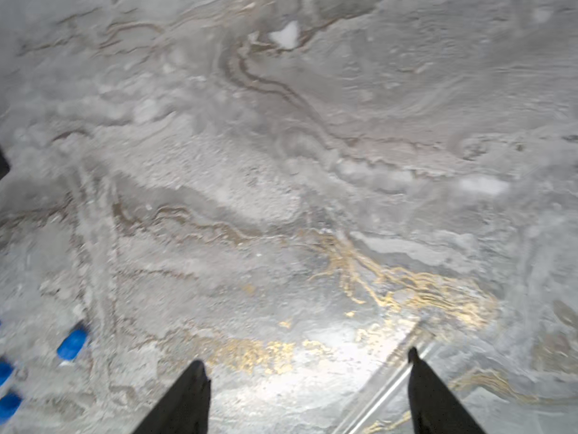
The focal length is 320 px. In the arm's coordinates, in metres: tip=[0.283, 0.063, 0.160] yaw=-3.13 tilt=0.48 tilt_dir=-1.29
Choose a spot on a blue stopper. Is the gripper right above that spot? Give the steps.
Blue stopper: pixel (8, 405)
Where the gripper would land: (342, 270)
Gap right in the picture ≈ -0.303 m
Gap up in the picture ≈ -0.127 m
Picture right, in the arm's axes = (cos(yaw), sin(yaw)) = (cos(-3.13), sin(-3.13)) = (-1.000, -0.012)
Picture up, in the arm's axes = (-sin(yaw), cos(yaw)) = (0.012, -1.000)
Move = gap right × picture right + gap up × picture up = -0.303 × (-1.000, -0.012) + (-0.127) × (0.012, -1.000) = (0.301, 0.131) m
New position = tip + move = (0.283, 0.063) + (0.301, 0.131) = (0.584, 0.194) m
Length of the move = √(0.301² + 0.131²) = 0.328 m
Lined up (within 0.02 m)? 0.328 ≥ 0.02, so no
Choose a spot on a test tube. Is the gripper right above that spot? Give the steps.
Test tube: pixel (391, 376)
Where the gripper would land: (342, 270)
Gap right in the picture ≈ 0.038 m
Gap up in the picture ≈ -0.075 m
Picture right, in the arm's axes = (cos(yaw), sin(yaw)) = (cos(-3.13), sin(-3.13)) = (-1.000, -0.012)
Picture up, in the arm's axes = (-sin(yaw), cos(yaw)) = (0.012, -1.000)
Move = gap right × picture right + gap up × picture up = 0.038 × (-1.000, -0.012) + (-0.075) × (0.012, -1.000) = (-0.039, 0.075) m
New position = tip + move = (0.283, 0.063) + (-0.039, 0.075) = (0.244, 0.138) m
Length of the move = √((-0.039)² + 0.075²) = 0.085 m
Lined up (within 0.02 m)? 0.085 ≥ 0.02, so no
